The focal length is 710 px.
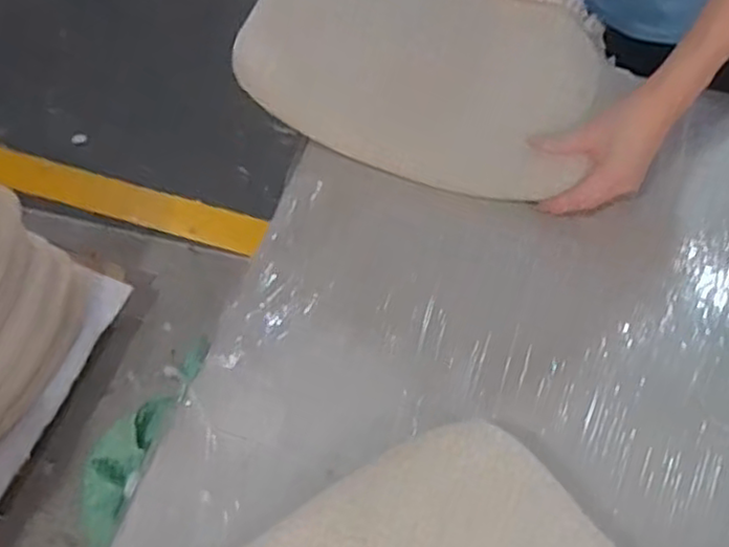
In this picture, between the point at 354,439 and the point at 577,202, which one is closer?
the point at 354,439

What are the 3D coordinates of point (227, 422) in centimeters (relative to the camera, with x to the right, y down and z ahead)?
(-12.9, 14.2, 66.1)

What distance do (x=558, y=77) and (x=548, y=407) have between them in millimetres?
374

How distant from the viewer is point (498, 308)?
0.71 metres

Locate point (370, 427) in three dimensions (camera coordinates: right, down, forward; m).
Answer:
(0.006, 0.144, 0.646)

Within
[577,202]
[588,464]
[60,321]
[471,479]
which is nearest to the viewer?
[471,479]

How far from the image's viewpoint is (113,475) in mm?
849

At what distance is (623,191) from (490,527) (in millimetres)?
412

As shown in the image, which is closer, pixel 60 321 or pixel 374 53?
pixel 374 53

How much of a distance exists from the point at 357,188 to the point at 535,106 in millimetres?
216

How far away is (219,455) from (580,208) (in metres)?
0.45

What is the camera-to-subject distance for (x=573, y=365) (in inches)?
26.72

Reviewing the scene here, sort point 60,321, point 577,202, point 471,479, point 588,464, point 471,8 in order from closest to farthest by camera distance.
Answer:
point 471,479 < point 588,464 < point 577,202 < point 471,8 < point 60,321

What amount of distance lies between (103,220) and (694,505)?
160.6 cm

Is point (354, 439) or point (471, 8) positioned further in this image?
point (471, 8)

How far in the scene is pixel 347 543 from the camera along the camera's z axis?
1.753 ft

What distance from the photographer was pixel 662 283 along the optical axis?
730mm

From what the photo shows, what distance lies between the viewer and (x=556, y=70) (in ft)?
2.65

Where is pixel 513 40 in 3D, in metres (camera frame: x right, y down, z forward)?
(0.168, -0.254, 0.823)

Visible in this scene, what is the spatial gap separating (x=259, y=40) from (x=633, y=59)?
47.2cm

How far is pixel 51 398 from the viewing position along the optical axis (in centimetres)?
143.5

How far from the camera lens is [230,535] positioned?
0.60 metres

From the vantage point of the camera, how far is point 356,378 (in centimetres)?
68.0
